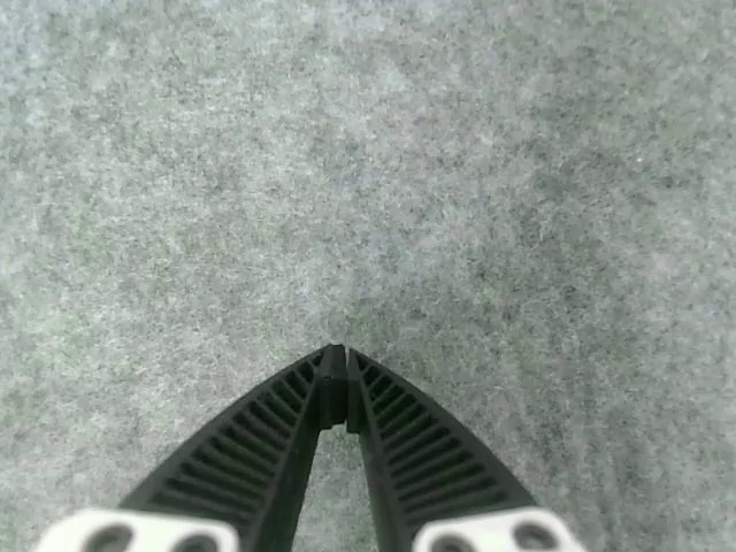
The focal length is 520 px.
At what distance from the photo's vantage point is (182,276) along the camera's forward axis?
138 mm

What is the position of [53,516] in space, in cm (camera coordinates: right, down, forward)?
(-8.3, 6.1, 13.2)

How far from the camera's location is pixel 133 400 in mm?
135

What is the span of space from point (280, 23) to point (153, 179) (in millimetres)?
56

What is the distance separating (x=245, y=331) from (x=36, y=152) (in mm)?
78

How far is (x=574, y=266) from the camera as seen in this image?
0.132m

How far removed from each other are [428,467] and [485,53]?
10.8cm

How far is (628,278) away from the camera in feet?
0.430

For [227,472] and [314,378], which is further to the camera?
[314,378]

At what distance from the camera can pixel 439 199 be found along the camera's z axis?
0.445 feet

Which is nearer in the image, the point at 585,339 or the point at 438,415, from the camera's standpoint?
the point at 438,415

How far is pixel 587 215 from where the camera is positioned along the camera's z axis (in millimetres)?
133

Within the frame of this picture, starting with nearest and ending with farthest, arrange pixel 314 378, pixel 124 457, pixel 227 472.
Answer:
pixel 227 472
pixel 314 378
pixel 124 457

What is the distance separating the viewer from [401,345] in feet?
0.432

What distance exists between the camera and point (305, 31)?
144 millimetres

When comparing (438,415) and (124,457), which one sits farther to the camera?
(124,457)

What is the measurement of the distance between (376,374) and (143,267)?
7.1 centimetres

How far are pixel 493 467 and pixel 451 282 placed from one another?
2.18 inches

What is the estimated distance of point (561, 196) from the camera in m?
0.134

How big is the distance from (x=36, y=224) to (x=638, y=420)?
165 millimetres

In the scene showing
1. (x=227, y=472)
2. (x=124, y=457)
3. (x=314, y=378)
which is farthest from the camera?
(x=124, y=457)

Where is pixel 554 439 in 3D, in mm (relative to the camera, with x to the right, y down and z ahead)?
(43, 40, 128)

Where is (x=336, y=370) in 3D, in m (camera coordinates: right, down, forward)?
(-0.010, 0.021, 0.116)
